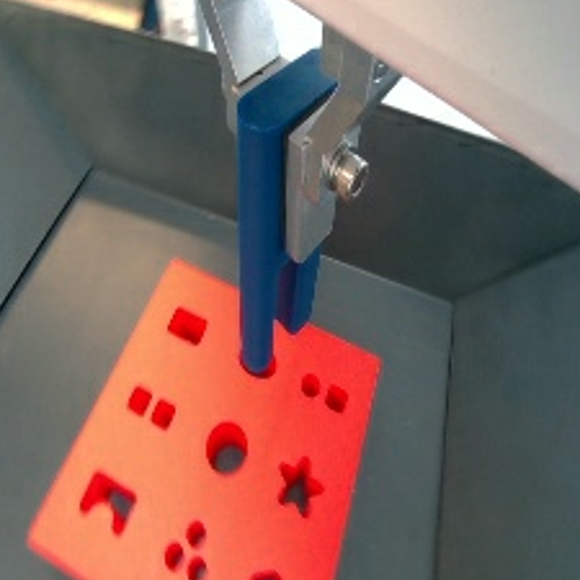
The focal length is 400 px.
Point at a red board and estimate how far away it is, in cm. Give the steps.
Pixel: (199, 488)
Edges: (97, 408), (344, 531)
Span in the image = sqrt((344 - 97)^2 + (531 - 408)^2) = 276 px
True span ≈ 22.7 cm
Depth = focal length * true span / span in the image = 400 * 22.7 / 276 = 32.9 cm
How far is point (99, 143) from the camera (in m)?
0.528
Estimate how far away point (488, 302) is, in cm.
43.8
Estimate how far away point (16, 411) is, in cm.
40.6
